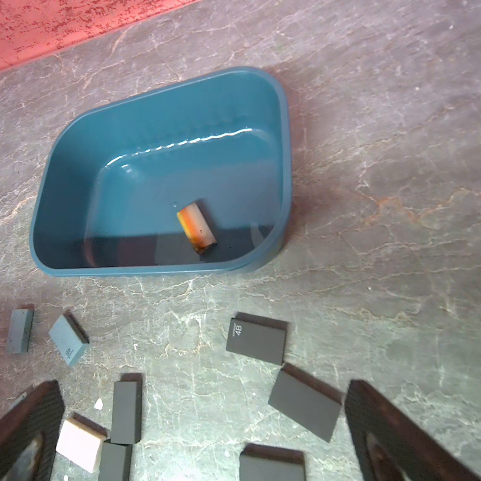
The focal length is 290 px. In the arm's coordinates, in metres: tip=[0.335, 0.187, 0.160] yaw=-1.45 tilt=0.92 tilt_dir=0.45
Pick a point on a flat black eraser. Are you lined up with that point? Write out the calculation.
Flat black eraser: at (257, 340)
Going straight down, the gripper lands at: (277, 379)
Error right in the picture ≈ -0.013 m
Error up in the picture ≈ 0.026 m
Picture right, in the arm's axes = (cos(yaw), sin(yaw)) = (cos(-1.45), sin(-1.45)) = (0.121, -0.993)
Picture up, in the arm's axes = (-sin(yaw), cos(yaw)) = (0.993, 0.121)
Move = error right × picture right + error up × picture up = -0.013 × (0.121, -0.993) + 0.026 × (0.993, 0.121) = (0.024, 0.016) m
New position = tip + move = (0.335, 0.187) + (0.024, 0.016) = (0.359, 0.203) m
Distance to move = √(0.024² + 0.016²) = 0.029 m
Lined up (within 0.02 m)? 0.029 ≥ 0.02, so no
